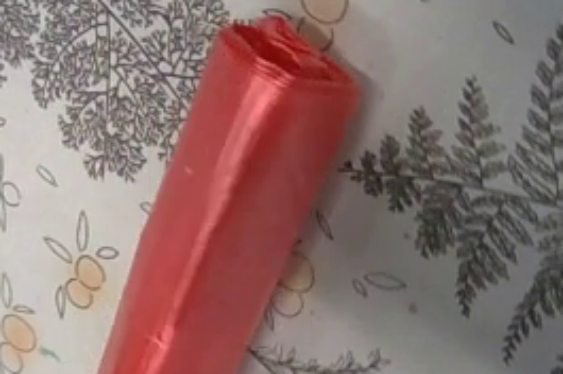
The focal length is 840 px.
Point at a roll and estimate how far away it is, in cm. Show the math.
Location: (224, 260)
Endpoints: (139, 242), (272, 292)
Span in the image = √((272 - 139)² + (292 - 242)²) = 142 px
Actual span ≈ 3.0 cm
Depth = focal length × actual span / span in the image = 840 × 3.0 / 142 = 17.7 cm
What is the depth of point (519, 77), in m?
0.156
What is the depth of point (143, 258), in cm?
17.7
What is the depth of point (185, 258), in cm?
16.5
